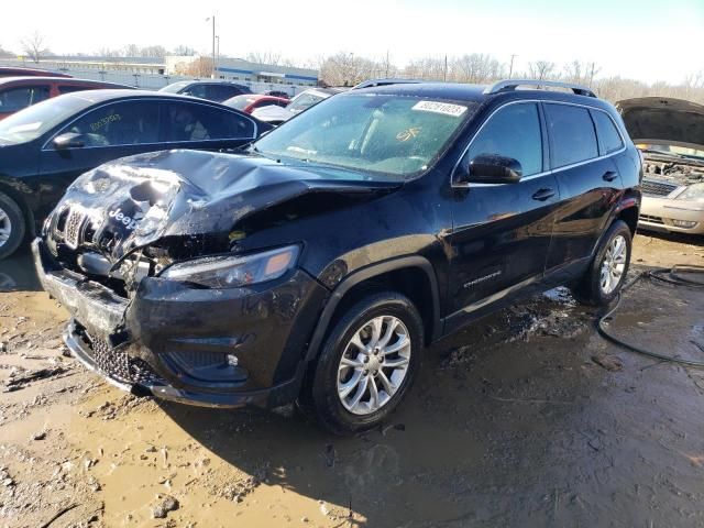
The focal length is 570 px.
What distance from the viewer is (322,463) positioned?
2.87 metres

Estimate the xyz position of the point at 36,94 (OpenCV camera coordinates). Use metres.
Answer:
(-5.13, -2.77, 9.23)

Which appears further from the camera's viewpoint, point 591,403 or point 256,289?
point 591,403

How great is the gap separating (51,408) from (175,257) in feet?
4.49

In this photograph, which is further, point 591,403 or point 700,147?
point 700,147

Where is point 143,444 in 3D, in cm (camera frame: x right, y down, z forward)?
(-107, 93, 292)

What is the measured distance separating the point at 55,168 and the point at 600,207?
494 centimetres

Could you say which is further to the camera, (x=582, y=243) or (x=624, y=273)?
(x=624, y=273)

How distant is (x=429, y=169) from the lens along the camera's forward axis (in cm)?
321

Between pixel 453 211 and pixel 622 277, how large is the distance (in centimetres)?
303

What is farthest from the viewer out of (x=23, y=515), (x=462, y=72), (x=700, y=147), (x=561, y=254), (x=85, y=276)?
(x=462, y=72)

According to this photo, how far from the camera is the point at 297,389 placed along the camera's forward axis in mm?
2719

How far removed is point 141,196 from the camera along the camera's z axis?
9.73 ft

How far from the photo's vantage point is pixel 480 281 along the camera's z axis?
3529mm

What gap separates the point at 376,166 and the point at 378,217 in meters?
0.62

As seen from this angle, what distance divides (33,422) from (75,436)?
11.2 inches

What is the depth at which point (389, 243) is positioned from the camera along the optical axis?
288 centimetres

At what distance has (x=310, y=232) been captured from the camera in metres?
2.60

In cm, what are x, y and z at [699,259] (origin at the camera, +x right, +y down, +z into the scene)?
(454, -6, 742)

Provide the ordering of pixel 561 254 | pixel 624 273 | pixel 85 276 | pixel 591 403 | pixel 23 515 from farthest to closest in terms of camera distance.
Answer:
pixel 624 273 → pixel 561 254 → pixel 591 403 → pixel 85 276 → pixel 23 515

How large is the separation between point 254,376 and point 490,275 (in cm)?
173

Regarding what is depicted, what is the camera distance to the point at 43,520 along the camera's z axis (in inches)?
94.4

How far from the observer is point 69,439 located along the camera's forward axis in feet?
9.64
